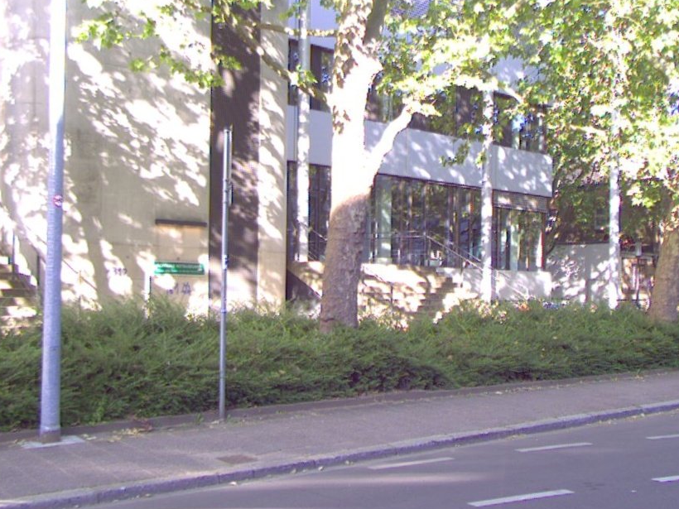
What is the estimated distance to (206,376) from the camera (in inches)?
365

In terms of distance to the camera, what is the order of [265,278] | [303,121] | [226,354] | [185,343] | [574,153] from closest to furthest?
[226,354]
[185,343]
[265,278]
[303,121]
[574,153]

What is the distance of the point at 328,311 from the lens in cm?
1144

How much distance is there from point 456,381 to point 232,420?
4047 mm

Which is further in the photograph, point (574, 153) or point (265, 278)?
point (574, 153)

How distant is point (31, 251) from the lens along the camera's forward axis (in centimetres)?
1637

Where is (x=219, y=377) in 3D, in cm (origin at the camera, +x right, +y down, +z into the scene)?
(-139, 138, 947)

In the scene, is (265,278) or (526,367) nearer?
(526,367)

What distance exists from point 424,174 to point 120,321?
20867mm

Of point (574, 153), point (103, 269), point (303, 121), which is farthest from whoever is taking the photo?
point (574, 153)

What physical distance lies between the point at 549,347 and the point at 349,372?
4.86m

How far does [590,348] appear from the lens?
1432 cm

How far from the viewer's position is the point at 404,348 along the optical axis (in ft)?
38.2

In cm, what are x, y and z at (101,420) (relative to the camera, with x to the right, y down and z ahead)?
(-246, 166, 843)

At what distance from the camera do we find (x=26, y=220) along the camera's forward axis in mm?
16544

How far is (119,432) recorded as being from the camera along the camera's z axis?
328 inches

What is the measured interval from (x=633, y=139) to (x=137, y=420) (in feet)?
35.3

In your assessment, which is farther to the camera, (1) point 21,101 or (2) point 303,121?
(2) point 303,121

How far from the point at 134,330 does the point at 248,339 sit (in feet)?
5.97

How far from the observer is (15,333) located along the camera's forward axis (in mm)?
9089

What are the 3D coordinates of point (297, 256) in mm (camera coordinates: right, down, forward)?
(-1096, 64, 21277)

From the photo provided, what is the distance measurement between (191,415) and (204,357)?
769mm

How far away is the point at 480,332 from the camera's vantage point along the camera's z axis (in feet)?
44.0
